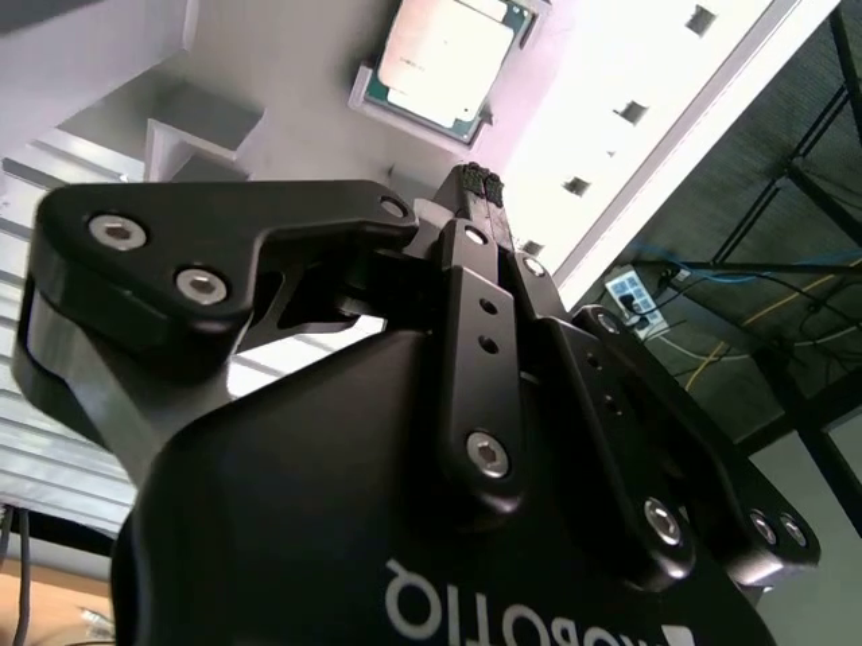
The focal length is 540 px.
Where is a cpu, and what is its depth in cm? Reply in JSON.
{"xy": [445, 57], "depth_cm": 20.0}
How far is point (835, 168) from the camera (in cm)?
107.1
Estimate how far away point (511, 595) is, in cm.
6.6
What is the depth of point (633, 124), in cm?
23.5
